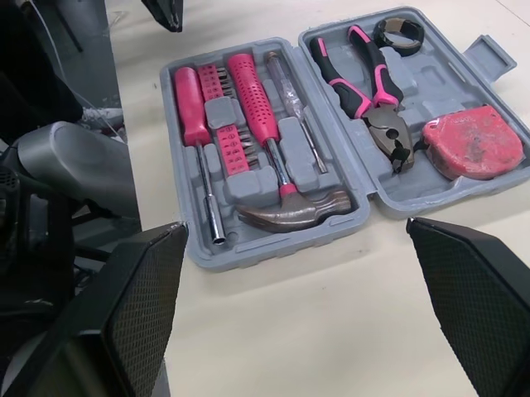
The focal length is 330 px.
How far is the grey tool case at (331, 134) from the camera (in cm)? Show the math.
Real span ≈ 24.8 cm
Edges: (174, 172), (496, 95)
Span in pixels = √((496 − 174)² + (172 − 95)²) = 331 px
Depth = focal length × real span ÷ span in pixels = 330 × 24.8 ÷ 331 = 24.7 cm
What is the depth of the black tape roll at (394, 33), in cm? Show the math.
Real span ≈ 4.4 cm
Edges: (375, 26), (422, 44)
Span in pixels = √((422 − 375)² + (44 − 26)²) = 50 px
Depth = focal length × real span ÷ span in pixels = 330 × 4.4 ÷ 50 = 29.0 cm
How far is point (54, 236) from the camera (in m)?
0.285
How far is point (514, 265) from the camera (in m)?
0.065
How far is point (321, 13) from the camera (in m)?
0.354
